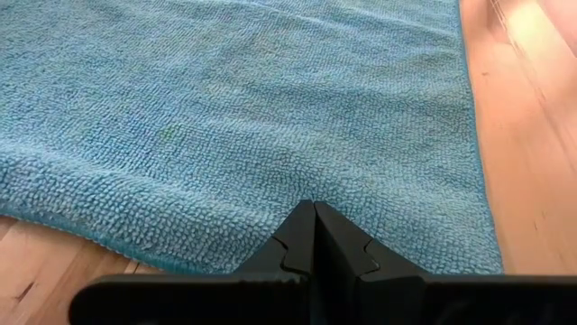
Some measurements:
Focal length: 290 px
Q: what depth is the spot at [42, 153] at
Use cm. No need to be exact. Tell me briefly.
A: The camera is 11 cm from the spot at [42, 153].
Q: What is the distance between the camera and the spot at [250, 60], in cm? No need to be exact. Tell me briefly.
A: It's 16 cm away.
Q: Is the spot at [404, 191] farther from the camera than the spot at [334, 267], or is it the other way around? Tell me briefly.
A: The more distant is the spot at [404, 191].
Q: What distance separates the spot at [157, 255] from the camera, in cm? No need to be exact. Tell me briefly.
A: The spot at [157, 255] sits about 10 cm away.
Q: Work out how far the spot at [106, 173] is from the camera's viewpoint. Use cm. No need to be exact. Tell me briefly.
A: Somewhere near 11 cm.
